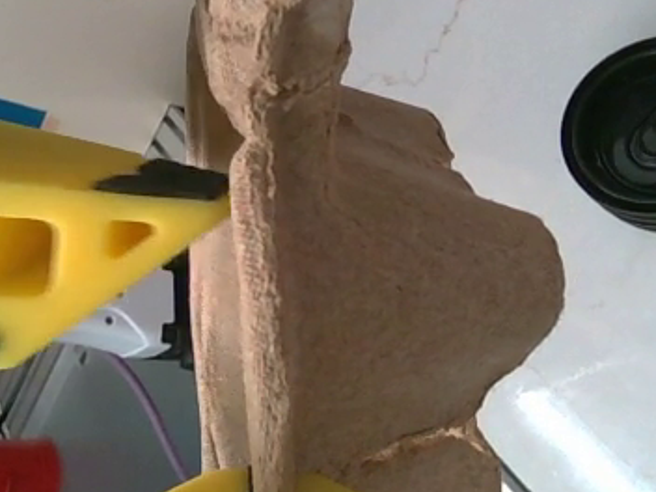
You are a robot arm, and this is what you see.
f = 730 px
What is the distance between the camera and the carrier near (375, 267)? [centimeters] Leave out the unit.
8.4
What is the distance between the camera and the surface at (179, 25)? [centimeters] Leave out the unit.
72.3
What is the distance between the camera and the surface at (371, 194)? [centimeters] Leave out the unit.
8.6
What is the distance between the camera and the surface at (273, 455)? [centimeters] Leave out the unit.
7.2
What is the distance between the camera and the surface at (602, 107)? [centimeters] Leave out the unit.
38.8
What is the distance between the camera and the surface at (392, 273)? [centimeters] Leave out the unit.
8.6
